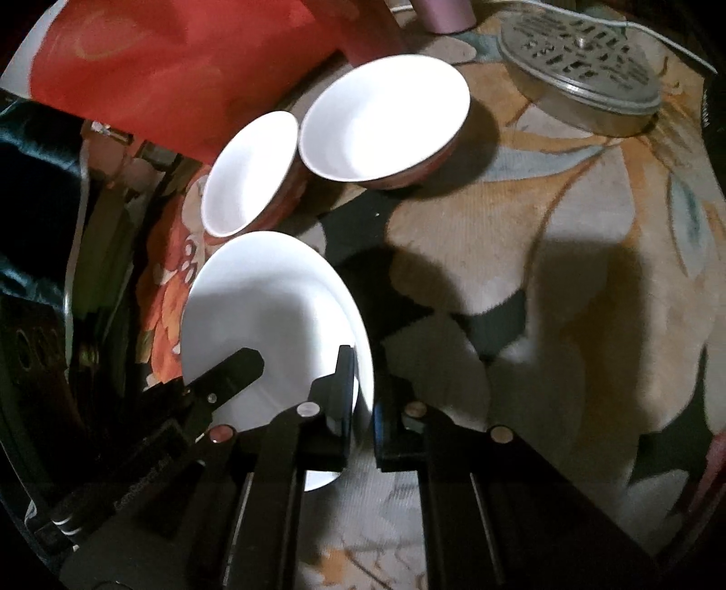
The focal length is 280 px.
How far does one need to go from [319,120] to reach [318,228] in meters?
0.080

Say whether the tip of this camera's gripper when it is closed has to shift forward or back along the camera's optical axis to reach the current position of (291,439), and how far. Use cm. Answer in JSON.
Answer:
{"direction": "back", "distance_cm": 6.5}

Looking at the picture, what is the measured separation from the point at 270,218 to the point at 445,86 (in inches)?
5.63

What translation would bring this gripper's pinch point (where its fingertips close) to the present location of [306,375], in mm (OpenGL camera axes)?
(-29, -9, -12)

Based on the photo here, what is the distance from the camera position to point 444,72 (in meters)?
0.123

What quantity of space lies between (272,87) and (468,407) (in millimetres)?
339

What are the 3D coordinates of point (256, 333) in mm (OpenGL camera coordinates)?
(-57, -25, -147)

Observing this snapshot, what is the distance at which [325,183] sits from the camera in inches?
8.18

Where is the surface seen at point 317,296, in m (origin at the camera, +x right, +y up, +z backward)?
(-0.020, -0.003, -0.135)

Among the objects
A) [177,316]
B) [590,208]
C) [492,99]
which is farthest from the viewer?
[177,316]

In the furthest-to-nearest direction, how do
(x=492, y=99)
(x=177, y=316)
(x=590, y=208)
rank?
(x=177, y=316) → (x=492, y=99) → (x=590, y=208)

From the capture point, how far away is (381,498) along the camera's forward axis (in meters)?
0.141

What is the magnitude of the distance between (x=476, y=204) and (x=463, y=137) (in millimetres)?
55

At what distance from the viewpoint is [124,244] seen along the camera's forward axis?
39.0cm

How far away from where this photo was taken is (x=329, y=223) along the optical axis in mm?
197

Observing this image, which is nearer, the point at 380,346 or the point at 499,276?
the point at 499,276

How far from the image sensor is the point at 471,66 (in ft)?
0.545

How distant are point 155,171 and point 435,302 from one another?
0.560m

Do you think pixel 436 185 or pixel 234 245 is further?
pixel 436 185

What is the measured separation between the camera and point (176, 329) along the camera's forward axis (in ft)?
0.916

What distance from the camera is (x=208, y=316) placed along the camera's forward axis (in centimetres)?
13.4

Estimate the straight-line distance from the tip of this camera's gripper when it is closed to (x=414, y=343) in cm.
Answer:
3.9

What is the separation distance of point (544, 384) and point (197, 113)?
0.377 meters

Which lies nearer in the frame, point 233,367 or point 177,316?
point 233,367

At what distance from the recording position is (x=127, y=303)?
0.381 meters

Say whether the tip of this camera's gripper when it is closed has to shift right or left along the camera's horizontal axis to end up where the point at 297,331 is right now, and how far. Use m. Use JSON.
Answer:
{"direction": "left", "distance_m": 0.033}

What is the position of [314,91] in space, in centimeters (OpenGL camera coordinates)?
(-4.9, 22.0, -24.9)
